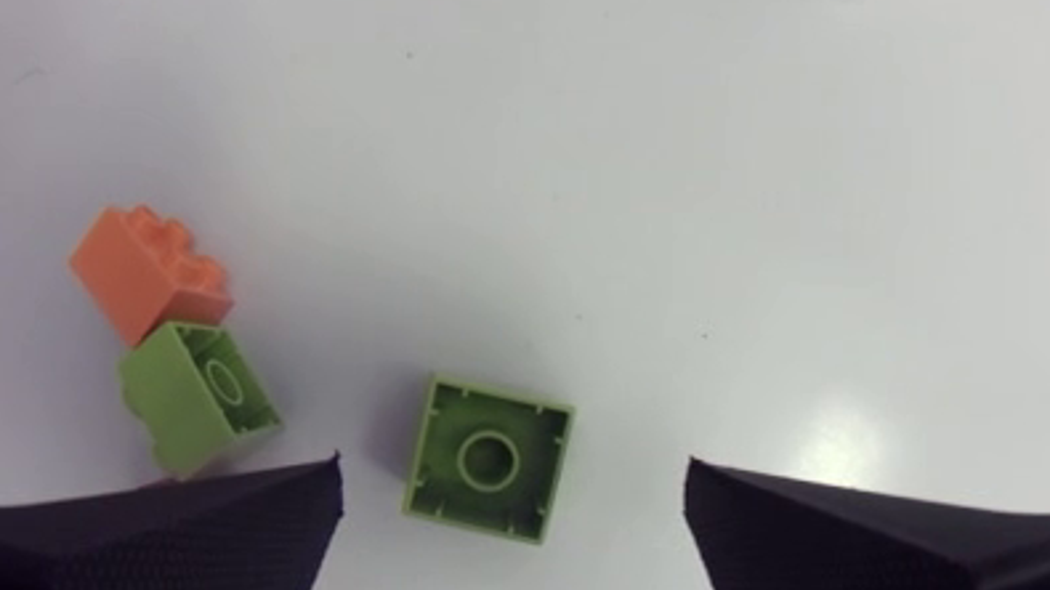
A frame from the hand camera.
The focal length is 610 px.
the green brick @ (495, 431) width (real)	1.2 inches.
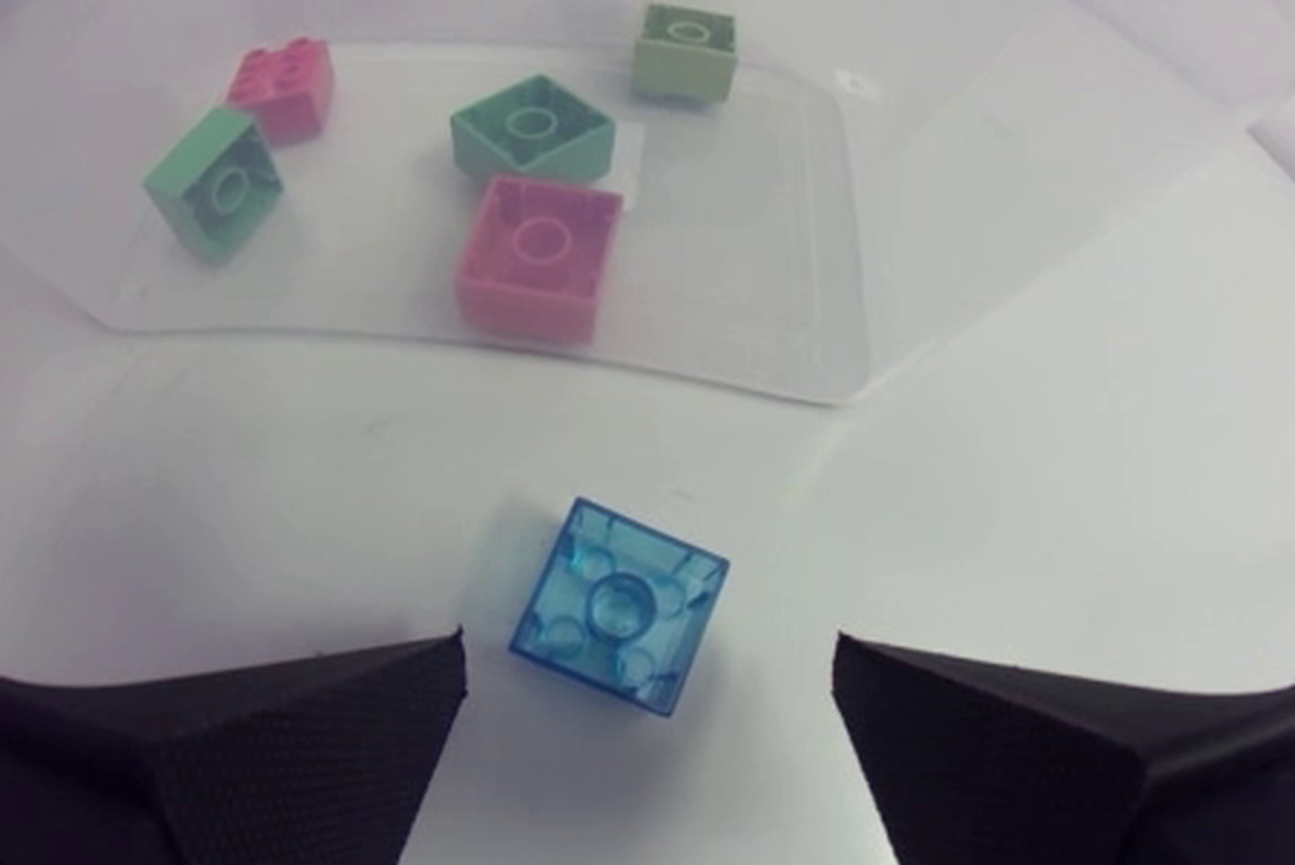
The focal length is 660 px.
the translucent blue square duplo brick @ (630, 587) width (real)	1.2 inches.
